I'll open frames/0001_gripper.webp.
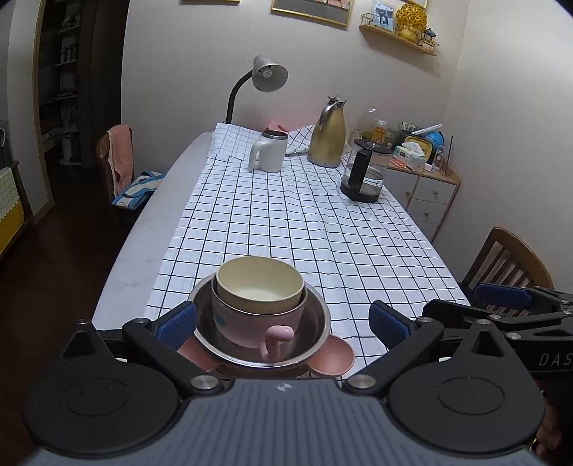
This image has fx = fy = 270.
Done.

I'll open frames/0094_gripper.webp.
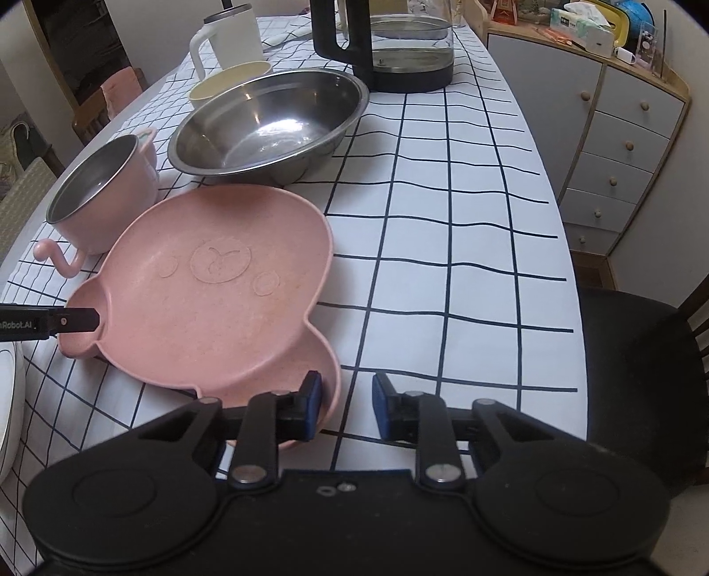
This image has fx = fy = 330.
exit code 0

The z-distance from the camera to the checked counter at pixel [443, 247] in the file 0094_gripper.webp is 21.4 cm.
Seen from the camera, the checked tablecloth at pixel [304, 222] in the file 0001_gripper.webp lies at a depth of 67.4 cm.
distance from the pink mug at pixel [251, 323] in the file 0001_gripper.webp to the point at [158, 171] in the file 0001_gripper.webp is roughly 135.0 cm
